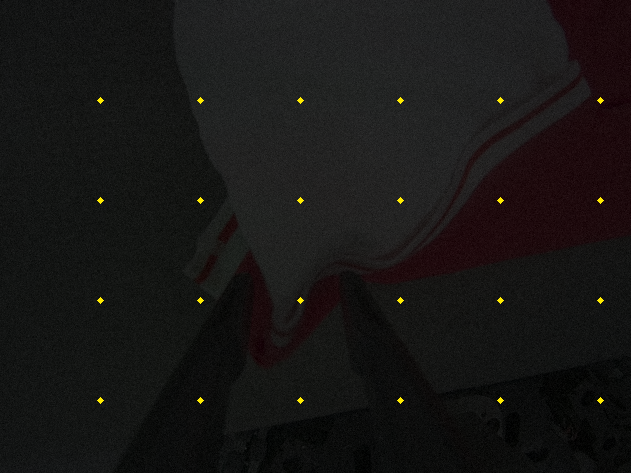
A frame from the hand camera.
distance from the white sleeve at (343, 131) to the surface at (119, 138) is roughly 9.1 centimetres
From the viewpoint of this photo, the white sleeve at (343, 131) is 13.5 centimetres away.
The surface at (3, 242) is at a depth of 12.9 centimetres.
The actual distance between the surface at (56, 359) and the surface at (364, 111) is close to 17.9 centimetres.
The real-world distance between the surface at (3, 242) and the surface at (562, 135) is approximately 25.7 centimetres.
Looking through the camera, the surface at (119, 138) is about 12.6 centimetres away.
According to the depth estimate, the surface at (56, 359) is 14.5 centimetres from the camera.
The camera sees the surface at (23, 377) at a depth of 14.5 centimetres.
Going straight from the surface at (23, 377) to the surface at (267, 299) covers 12.5 centimetres.
